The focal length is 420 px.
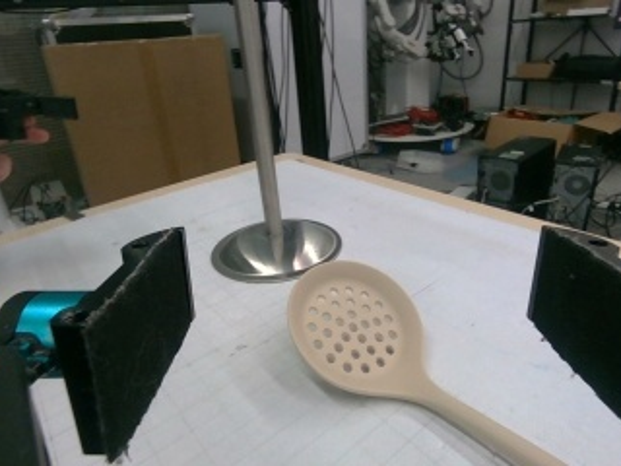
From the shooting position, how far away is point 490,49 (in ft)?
10.339

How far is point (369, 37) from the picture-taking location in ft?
9.314

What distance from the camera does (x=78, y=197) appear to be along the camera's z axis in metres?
2.356

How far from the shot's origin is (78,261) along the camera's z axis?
500 millimetres

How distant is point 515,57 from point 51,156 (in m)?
3.162

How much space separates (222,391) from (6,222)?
2.264 metres

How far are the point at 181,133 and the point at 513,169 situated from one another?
149.4 centimetres

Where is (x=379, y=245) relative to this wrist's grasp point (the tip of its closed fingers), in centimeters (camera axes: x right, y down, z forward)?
(6.6, 0.8, 35.3)

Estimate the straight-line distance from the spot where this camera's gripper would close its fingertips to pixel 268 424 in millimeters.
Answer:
195

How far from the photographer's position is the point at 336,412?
26.9cm

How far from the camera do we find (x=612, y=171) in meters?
2.190

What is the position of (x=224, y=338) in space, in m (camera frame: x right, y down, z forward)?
(-0.070, 0.086, 0.345)

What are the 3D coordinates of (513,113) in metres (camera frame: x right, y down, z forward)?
(1.282, -0.755, 2.637)

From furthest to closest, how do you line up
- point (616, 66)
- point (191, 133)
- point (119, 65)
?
point (616, 66), point (191, 133), point (119, 65)

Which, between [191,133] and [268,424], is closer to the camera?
[268,424]

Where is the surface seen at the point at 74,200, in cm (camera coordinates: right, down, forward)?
(-129.0, -17.5, 231.5)

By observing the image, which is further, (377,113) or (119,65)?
(377,113)

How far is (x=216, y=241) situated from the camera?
513mm

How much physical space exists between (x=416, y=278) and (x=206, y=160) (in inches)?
75.69

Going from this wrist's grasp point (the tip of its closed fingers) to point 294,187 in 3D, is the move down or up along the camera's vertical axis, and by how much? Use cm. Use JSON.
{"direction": "up", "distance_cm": 7.8}

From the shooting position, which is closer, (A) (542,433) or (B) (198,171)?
(A) (542,433)

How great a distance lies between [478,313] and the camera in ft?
1.130

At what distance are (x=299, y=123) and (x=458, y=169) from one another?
1427 millimetres

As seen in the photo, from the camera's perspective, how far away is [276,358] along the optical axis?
31.9cm

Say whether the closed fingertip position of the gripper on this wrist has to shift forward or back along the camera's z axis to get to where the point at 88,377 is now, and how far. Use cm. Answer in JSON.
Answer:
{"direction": "back", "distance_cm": 5.0}

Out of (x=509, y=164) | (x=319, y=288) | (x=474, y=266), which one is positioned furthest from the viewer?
(x=509, y=164)

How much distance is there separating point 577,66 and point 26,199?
3.311 metres
